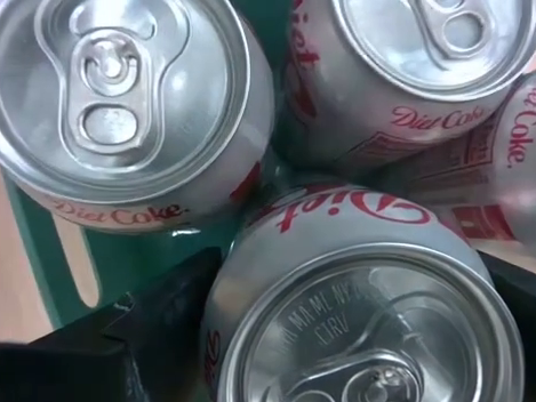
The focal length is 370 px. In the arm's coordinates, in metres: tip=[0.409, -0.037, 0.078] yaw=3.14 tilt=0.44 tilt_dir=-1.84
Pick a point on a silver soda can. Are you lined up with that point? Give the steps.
Silver soda can: at (359, 321)
Spot straight below the gripper: (347, 268)
Offset right in the picture ≈ -0.006 m (measured parallel to the ground, though from here the point appears right of the landing spot)
Offset up in the picture ≈ -0.006 m
Picture right, in the arm's axes = (cos(yaw), sin(yaw)) = (cos(3.14), sin(3.14)) = (-1.000, 0.002)
Picture up, in the arm's axes = (-sin(yaw), cos(yaw)) = (-0.002, -1.000)
Move = offset right × picture right + offset up × picture up = -0.006 × (-1.000, 0.002) + (-0.006) × (-0.002, -1.000) = (0.006, 0.006) m
Goal = tip + move = (0.409, -0.037) + (0.006, 0.006) = (0.415, -0.031) m
Distance to move = √(0.006² + 0.006²) = 0.008 m
Lined up (within 0.02 m)? 0.008 < 0.02, so yes
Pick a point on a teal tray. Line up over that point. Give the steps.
Teal tray: at (130, 257)
Spot straight below the gripper: (347, 268)
Offset right in the picture ≈ -0.087 m
Offset up in the picture ≈ -0.003 m
Picture right, in the arm's axes = (cos(yaw), sin(yaw)) = (cos(3.14), sin(3.14)) = (-1.000, 0.002)
Picture up, in the arm's axes = (-sin(yaw), cos(yaw)) = (-0.002, -1.000)
Move = offset right × picture right + offset up × picture up = -0.087 × (-1.000, 0.002) + (-0.003) × (-0.002, -1.000) = (0.087, 0.003) m
Goal = tip + move = (0.409, -0.037) + (0.087, 0.003) = (0.496, -0.034) m
Distance to move = √(0.087² + 0.003²) = 0.087 m
Lined up before the move (within 0.02 m)? 0.087 ≥ 0.02, so no
